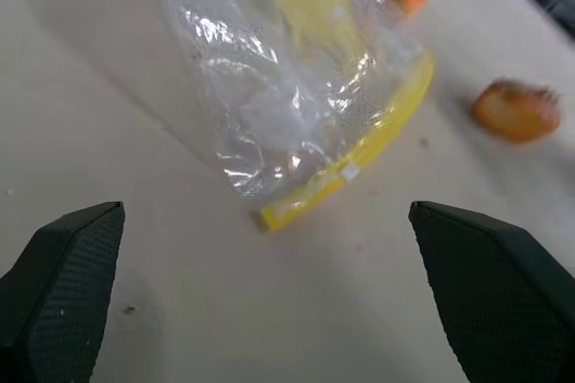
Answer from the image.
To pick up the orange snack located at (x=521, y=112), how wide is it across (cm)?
~4.3 centimetres

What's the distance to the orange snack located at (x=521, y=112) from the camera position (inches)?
~12.7 inches

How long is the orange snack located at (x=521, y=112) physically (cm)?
~6.4 centimetres

